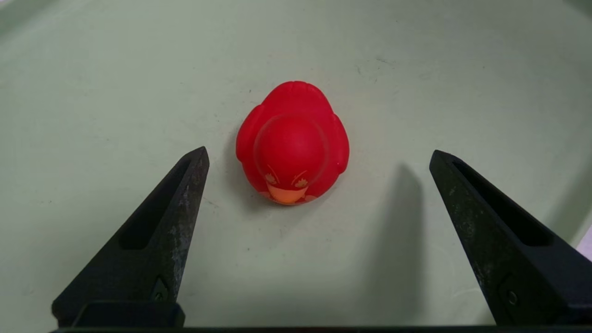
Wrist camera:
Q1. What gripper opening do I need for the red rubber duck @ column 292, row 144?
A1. That'd be about 4.5 cm.

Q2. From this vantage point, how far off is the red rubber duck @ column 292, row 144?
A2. Depth: 9.6 cm.

